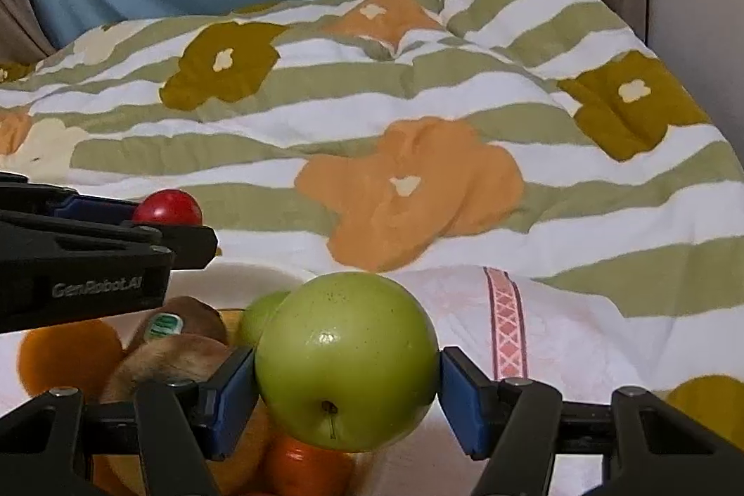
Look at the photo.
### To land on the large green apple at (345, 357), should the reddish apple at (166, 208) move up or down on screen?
Down

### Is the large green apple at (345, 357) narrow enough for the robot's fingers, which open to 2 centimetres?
No

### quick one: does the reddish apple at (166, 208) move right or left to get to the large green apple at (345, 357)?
Right

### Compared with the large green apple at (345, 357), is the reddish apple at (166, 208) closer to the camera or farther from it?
Farther

